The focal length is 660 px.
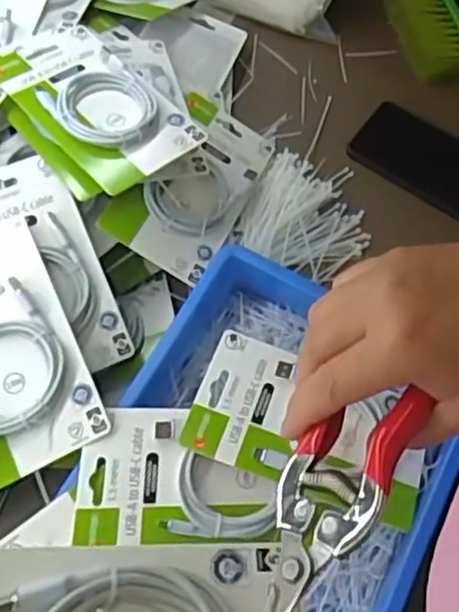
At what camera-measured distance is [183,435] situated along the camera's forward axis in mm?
510

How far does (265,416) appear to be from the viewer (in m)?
0.519

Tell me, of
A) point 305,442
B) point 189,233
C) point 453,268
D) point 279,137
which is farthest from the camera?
point 279,137

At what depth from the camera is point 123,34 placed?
662 millimetres

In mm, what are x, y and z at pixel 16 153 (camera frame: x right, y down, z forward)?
(-174, -128, 556)

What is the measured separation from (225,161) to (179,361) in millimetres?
194

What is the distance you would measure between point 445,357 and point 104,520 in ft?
1.016

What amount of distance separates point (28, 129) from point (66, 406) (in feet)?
0.739

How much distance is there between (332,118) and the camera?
671 millimetres

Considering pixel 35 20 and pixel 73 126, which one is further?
pixel 35 20

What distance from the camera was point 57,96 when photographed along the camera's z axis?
55.4cm

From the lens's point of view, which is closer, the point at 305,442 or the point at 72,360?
the point at 305,442

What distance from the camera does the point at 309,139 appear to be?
2.195 feet

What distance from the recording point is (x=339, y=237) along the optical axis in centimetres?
62.2

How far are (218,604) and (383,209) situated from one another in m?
0.429

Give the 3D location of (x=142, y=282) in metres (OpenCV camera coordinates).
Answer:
(-0.077, -0.024, 0.619)

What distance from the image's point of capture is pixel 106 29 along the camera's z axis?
67.1 centimetres

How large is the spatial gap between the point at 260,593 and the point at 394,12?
0.614 meters

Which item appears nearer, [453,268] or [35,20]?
[453,268]

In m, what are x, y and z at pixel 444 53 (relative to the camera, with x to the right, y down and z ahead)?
(0.232, -0.273, 0.663)

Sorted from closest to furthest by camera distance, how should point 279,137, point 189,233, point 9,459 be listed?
point 9,459 < point 189,233 < point 279,137

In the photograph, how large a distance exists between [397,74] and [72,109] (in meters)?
0.358

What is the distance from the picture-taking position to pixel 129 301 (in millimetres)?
613
